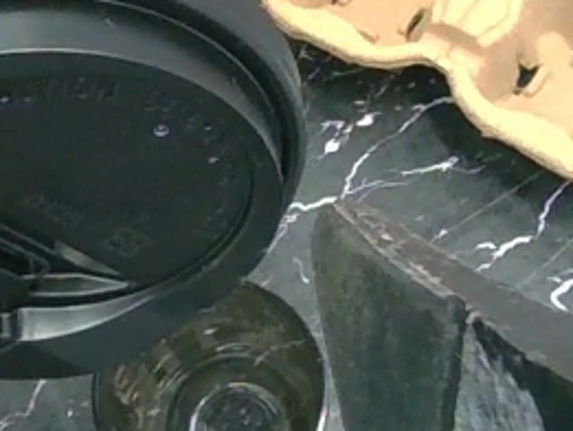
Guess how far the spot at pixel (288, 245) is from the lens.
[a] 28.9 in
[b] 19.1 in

b

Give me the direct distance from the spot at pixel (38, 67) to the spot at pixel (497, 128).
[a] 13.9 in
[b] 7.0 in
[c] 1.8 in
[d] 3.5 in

a

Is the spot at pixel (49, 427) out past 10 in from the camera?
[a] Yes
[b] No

a

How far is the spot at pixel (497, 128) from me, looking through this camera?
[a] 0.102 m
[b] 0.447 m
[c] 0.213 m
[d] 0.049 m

b

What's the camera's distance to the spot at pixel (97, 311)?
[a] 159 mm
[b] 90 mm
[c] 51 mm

a

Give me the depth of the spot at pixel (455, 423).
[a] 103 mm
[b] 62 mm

a

